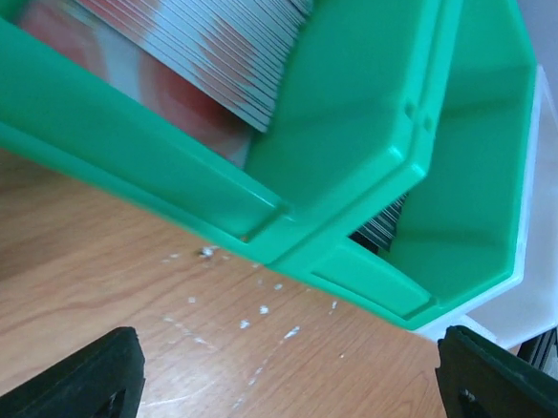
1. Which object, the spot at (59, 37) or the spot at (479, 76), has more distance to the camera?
Of the two, the spot at (59, 37) and the spot at (479, 76), the farther is the spot at (479, 76).
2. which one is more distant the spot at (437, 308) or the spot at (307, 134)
Comparing the spot at (307, 134) and the spot at (437, 308), the more distant object is the spot at (437, 308).
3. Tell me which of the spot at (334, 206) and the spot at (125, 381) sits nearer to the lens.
Weighing the spot at (334, 206) against the spot at (125, 381) for camera distance, the nearer is the spot at (125, 381).
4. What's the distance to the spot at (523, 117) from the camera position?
The camera is separated from the spot at (523, 117) by 216 mm.
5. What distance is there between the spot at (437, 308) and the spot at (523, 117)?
distance from the spot at (437, 308) to the spot at (523, 117) is roughly 124 mm
